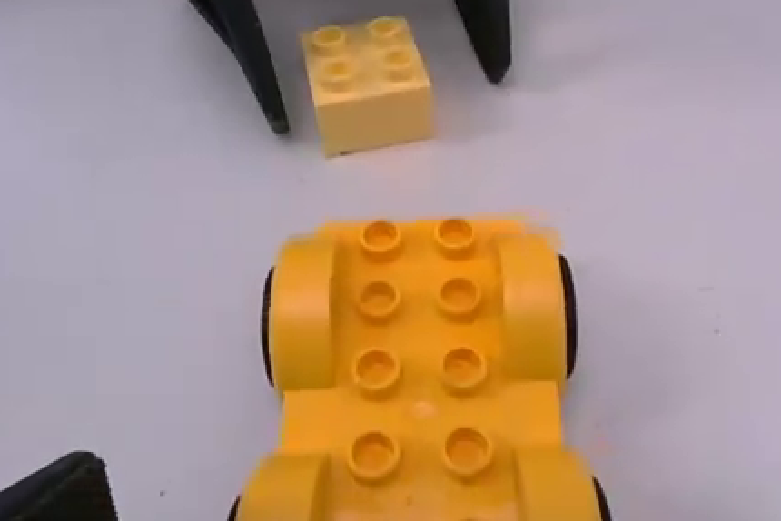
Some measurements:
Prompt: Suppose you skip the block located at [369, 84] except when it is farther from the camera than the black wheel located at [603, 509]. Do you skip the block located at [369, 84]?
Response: No

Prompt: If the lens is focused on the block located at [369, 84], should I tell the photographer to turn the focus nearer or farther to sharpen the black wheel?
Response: Nearer

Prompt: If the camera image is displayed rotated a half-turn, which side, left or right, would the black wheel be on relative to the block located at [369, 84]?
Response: Left

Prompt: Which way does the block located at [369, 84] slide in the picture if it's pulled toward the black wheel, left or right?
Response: Right

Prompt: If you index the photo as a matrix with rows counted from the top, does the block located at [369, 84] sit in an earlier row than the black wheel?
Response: Yes

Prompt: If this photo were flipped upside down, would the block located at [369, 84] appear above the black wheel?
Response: No

